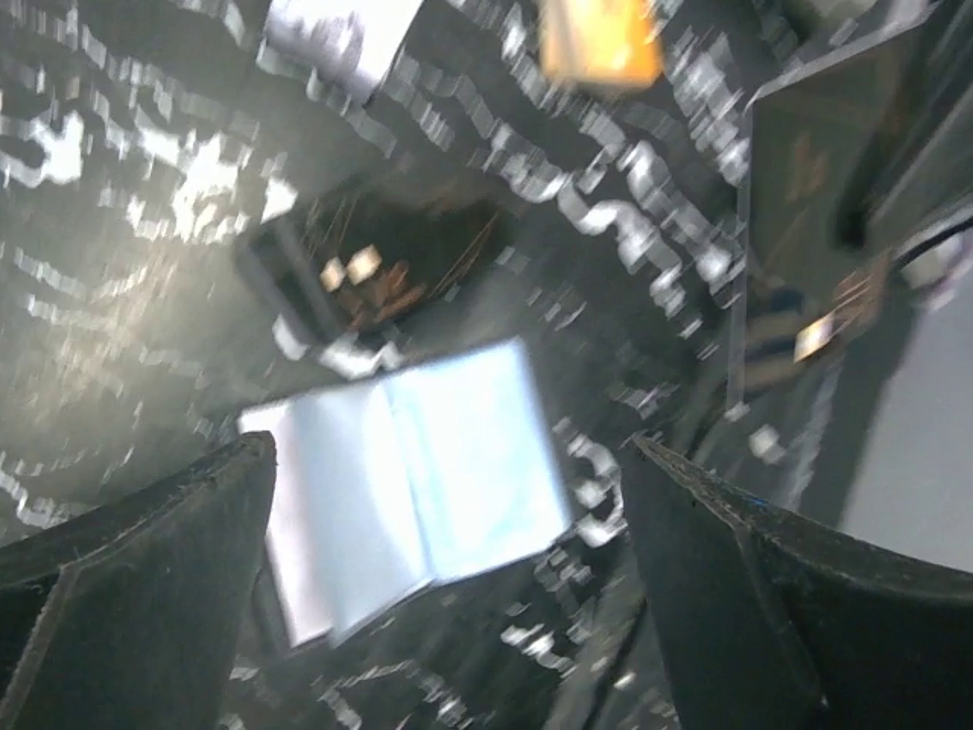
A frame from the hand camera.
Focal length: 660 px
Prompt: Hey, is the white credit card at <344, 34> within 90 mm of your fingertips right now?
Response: No

